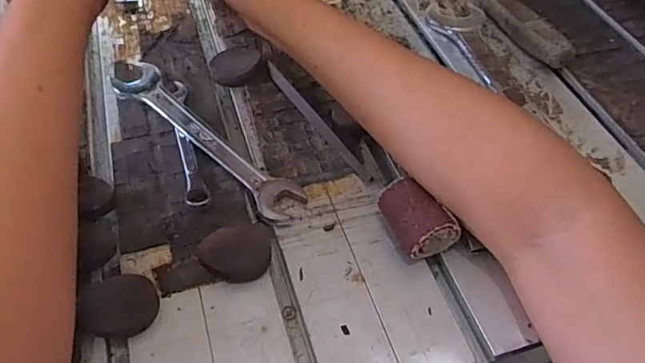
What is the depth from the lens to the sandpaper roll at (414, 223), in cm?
32.8
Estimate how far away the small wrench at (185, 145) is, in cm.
37.3
